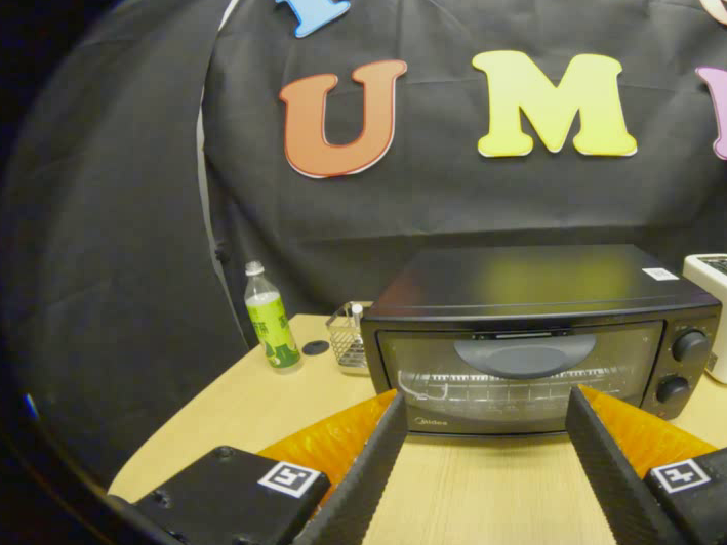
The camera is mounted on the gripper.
Where in the image do you see a green label, and how far from the camera (in centimetres)? Answer "null" if you can't see it.
(269,317), 52.6 centimetres
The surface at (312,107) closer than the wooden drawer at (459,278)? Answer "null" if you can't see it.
null
Is there a small dark cap-like disc in view?
Yes
